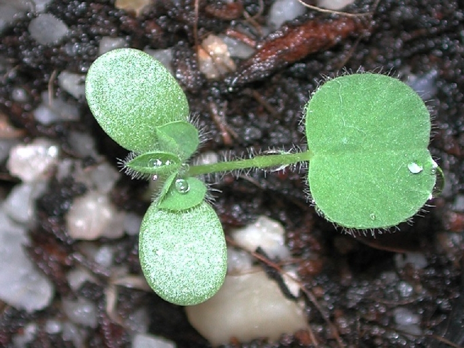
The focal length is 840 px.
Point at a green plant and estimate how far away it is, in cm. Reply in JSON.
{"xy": [338, 156], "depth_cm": 5.1}
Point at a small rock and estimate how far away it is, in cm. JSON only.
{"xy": [94, 217], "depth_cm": 5.9}
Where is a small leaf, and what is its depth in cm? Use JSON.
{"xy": [368, 151], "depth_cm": 5.0}
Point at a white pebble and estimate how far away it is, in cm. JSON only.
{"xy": [246, 311], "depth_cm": 5.9}
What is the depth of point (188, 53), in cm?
6.0
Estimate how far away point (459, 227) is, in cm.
5.7
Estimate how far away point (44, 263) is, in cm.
5.8
